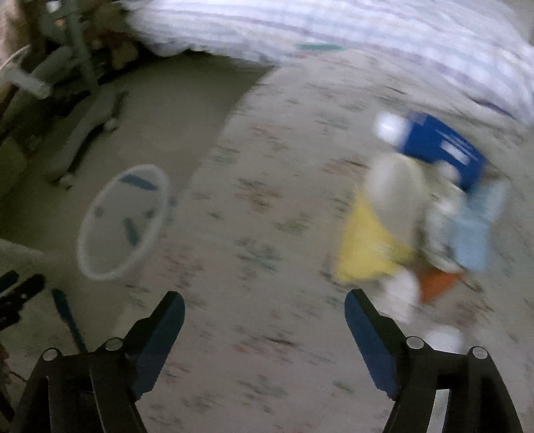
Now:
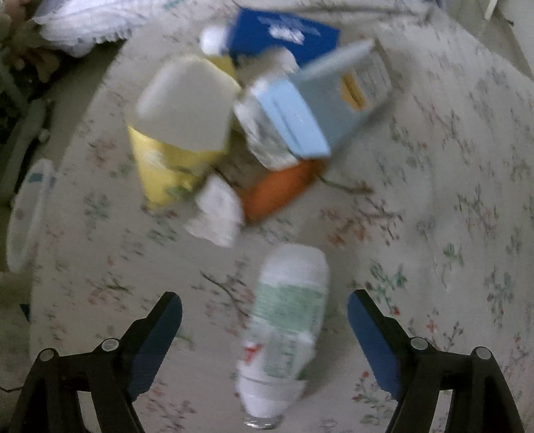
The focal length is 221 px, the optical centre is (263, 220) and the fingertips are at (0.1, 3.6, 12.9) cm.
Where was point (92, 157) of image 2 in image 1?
[245, 197]
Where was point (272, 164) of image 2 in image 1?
[444, 268]
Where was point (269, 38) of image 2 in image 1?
[444, 153]
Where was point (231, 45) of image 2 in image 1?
[409, 144]
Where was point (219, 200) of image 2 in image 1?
[407, 288]
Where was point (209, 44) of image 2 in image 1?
[391, 133]
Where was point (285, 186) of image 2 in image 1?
[444, 284]
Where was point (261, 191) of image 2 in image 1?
[431, 285]
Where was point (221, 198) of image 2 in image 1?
[407, 286]
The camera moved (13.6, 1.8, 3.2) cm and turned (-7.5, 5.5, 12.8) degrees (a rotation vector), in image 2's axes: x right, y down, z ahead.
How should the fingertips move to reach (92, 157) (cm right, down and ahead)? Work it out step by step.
Same point in image 1: (245, 197)
Lens distortion: too large to triangulate
Depth ~ 18.5 cm
Right of the camera ~ -19.2 cm
Down from the camera ~ -7.0 cm
Offset = (right, down, depth) - fingertips = (-19.2, -7.0, 18.5) - (0.1, 3.6, 12.9) = (-19.3, -10.6, 5.6) cm
Would closing now pinch that exact spot? no
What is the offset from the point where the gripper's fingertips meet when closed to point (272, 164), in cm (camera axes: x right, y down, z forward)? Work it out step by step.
Same point in image 1: (444, 268)
Lens distortion: too large to triangulate
Depth ~ 14.3 cm
Right of the camera = (x - centre x) * depth / focal length = (272 - 263) * 14.3 / 221 = 0.6 cm
Down from the camera = (y - centre y) * depth / focal length = (164 - 220) * 14.3 / 221 = -3.6 cm
Offset = (right, down, depth) - fingertips = (0.6, -3.6, 14.3) - (0.1, 3.6, 12.9) = (0.5, -7.2, 1.4) cm
Would closing now pinch that exact spot? no
